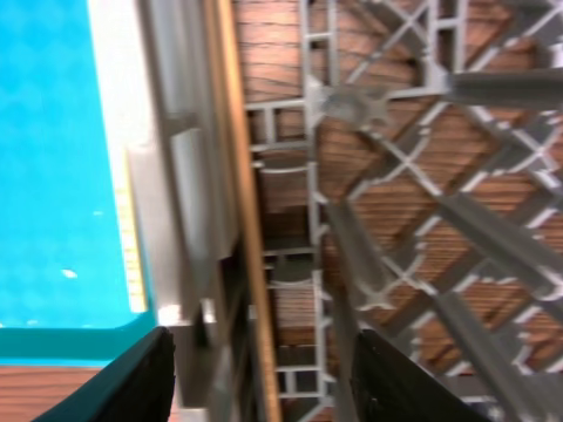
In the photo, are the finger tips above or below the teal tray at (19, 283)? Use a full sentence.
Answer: The finger tips appear below the teal tray at (19, 283) in the photo.
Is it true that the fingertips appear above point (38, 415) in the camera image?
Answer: Yes.
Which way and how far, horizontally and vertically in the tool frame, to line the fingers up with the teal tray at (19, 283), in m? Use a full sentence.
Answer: The alignment correction needed for the teal tray at (19, 283) in gripper coordinates is 0.143 m left and 0.061 m down.
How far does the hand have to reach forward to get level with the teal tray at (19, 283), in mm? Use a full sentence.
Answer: The fingertips would draw level with the teal tray at (19, 283) after a forward move of 111 mm.
